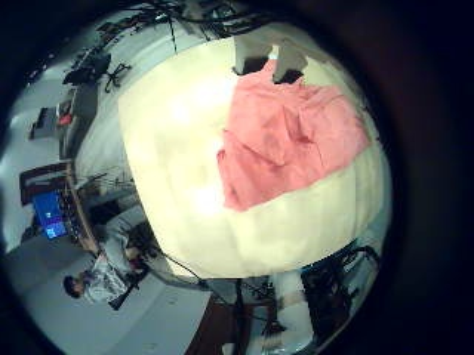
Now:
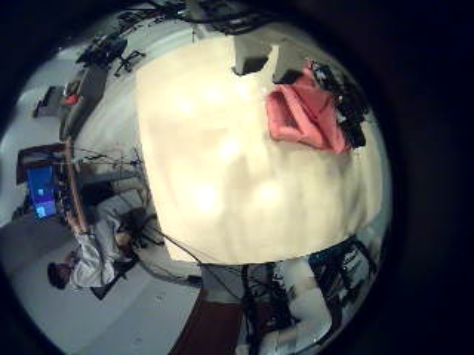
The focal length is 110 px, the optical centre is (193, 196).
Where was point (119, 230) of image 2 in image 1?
[128, 245]
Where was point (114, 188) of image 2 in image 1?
[120, 205]
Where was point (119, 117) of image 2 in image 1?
[115, 134]
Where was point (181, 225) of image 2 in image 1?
[178, 248]
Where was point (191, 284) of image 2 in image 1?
[203, 288]
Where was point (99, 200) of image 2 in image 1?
[107, 218]
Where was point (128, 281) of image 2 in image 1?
[140, 291]
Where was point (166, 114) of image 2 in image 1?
[150, 151]
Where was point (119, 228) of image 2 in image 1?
[128, 244]
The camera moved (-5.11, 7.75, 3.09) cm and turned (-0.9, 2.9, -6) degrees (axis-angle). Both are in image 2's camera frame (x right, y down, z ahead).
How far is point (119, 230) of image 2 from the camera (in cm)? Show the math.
Same point in image 1: (128, 245)
Lens distortion: too large to triangulate
Depth ≈ 80.6 cm
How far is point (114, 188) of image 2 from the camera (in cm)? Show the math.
Same point in image 1: (120, 205)
Lens distortion: too large to triangulate
Depth ≈ 147.9 cm
